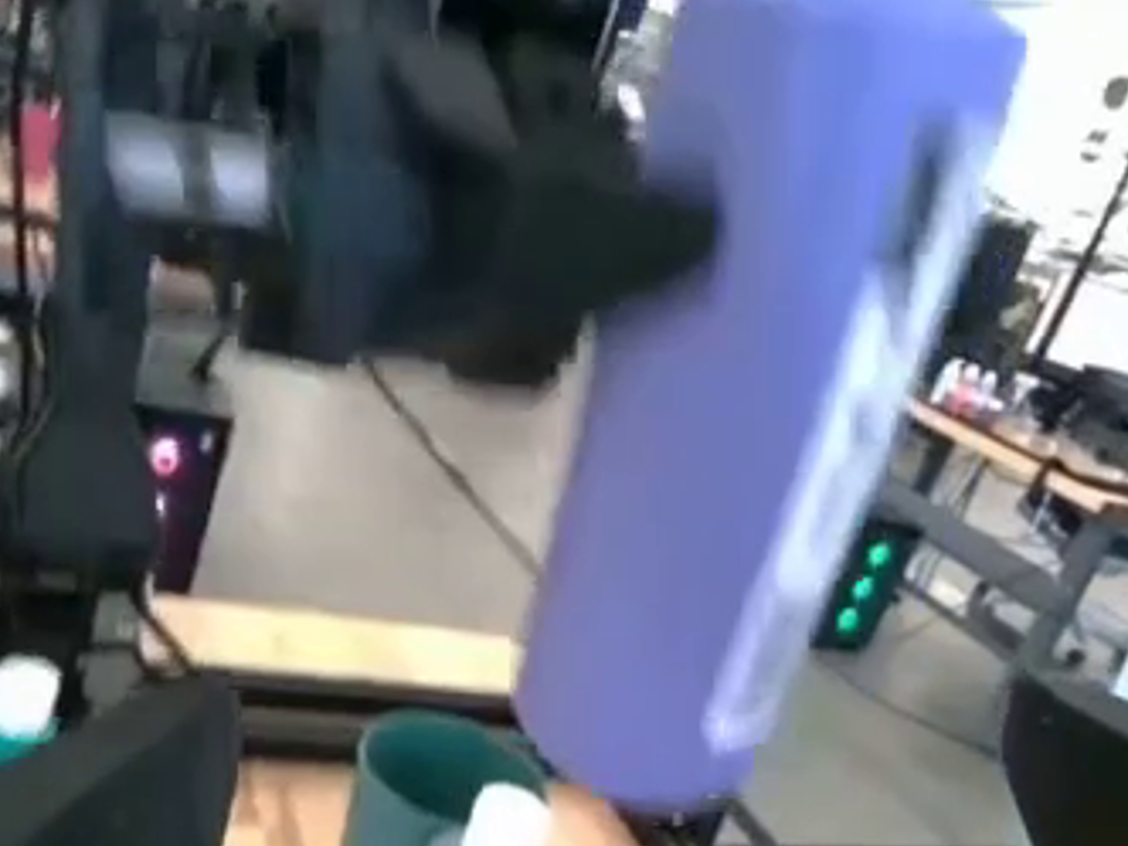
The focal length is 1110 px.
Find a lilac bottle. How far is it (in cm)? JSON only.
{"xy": [844, 69], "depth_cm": 14.0}
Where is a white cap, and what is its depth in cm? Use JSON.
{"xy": [511, 817], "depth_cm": 39.2}
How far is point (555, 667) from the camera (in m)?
0.194
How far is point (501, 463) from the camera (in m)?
4.399
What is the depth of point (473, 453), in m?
4.430
